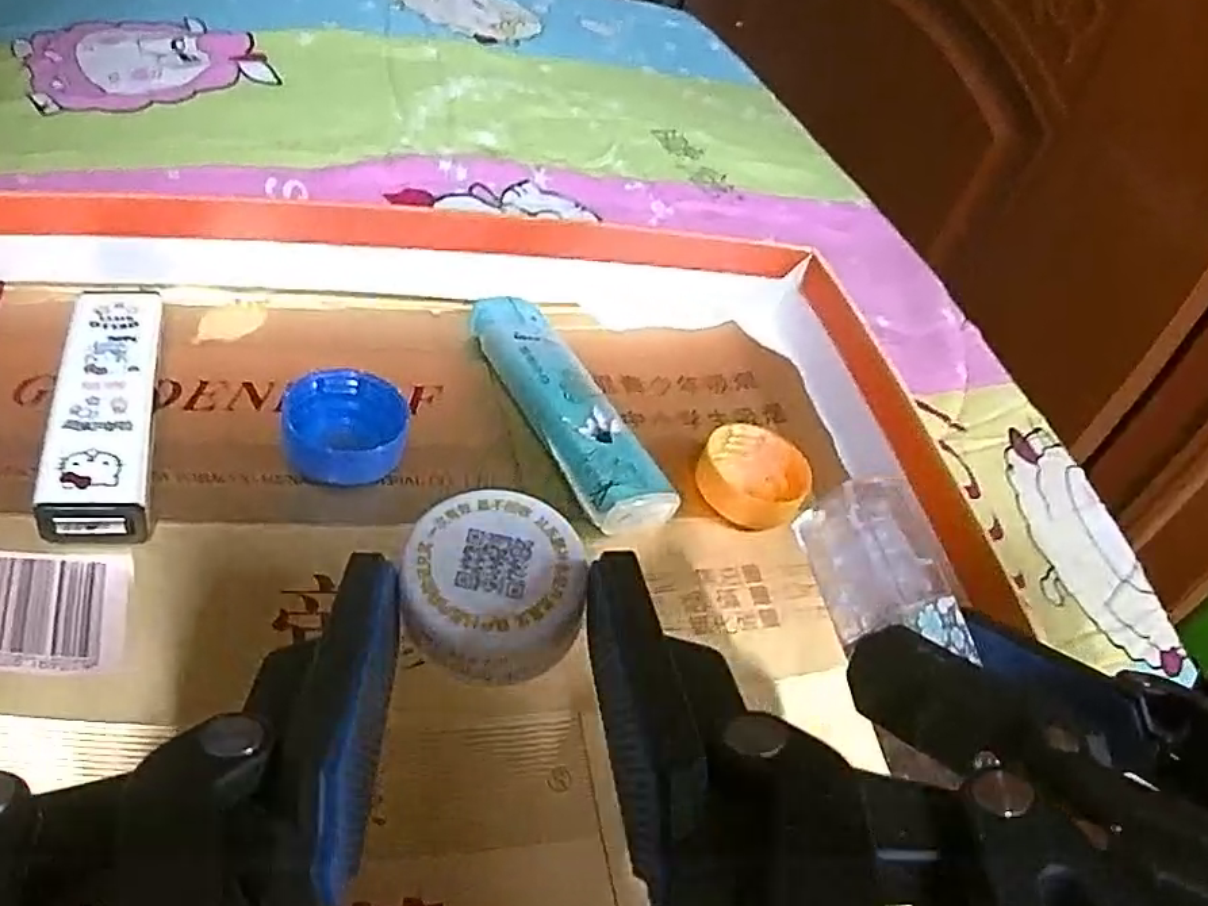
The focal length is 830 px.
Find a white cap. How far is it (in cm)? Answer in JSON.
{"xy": [494, 602], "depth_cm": 11.9}
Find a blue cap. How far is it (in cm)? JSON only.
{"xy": [344, 426], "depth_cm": 19.9}
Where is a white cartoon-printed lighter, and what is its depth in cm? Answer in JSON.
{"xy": [95, 418], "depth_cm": 17.4}
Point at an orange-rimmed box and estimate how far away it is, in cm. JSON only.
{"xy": [344, 221], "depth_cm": 22.9}
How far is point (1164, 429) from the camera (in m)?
0.468
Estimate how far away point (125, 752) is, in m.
0.134
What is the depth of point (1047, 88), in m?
0.524
